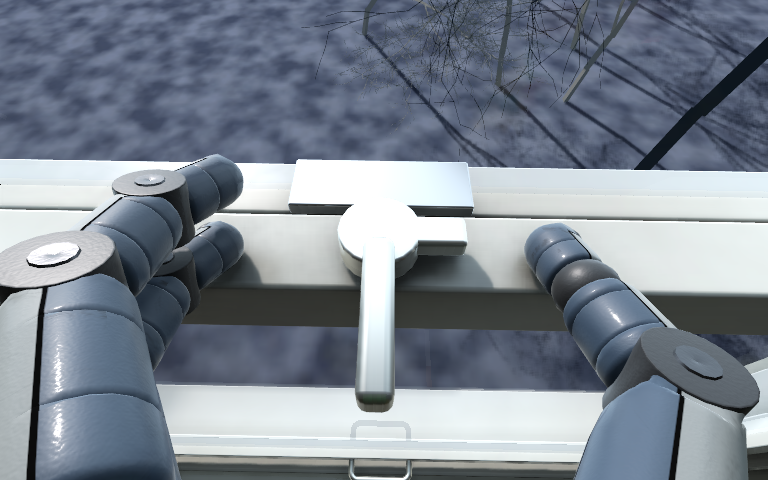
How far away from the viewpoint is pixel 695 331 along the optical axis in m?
0.154

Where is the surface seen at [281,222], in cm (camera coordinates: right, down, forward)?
(-3.8, -0.7, 14.4)

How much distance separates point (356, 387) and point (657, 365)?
6.4cm

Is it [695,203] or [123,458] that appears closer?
[123,458]

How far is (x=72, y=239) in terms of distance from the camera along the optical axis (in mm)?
70

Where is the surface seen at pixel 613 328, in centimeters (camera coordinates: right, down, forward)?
(5.2, 2.0, 8.7)

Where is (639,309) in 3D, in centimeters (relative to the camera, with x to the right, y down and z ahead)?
(5.8, 1.6, 8.8)

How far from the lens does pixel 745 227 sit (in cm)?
14.4

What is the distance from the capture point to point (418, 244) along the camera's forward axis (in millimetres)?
124

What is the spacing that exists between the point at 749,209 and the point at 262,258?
215mm

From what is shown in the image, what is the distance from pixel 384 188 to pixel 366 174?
0.034ft

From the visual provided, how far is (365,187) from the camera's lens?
0.152m

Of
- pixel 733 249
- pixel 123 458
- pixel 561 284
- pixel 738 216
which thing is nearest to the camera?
pixel 123 458

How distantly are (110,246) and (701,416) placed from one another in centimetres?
10.6

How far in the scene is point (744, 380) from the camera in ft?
0.238

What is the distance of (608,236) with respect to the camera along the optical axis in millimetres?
141

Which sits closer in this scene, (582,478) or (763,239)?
(582,478)

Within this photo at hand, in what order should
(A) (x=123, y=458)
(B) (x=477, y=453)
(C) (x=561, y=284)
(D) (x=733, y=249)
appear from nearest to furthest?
(A) (x=123, y=458)
(C) (x=561, y=284)
(D) (x=733, y=249)
(B) (x=477, y=453)

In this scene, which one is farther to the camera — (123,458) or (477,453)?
(477,453)

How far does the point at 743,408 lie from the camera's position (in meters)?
0.067

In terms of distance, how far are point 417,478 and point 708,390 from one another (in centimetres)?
74.9

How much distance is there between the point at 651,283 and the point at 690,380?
0.069 meters

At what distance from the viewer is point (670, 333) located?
0.268 feet
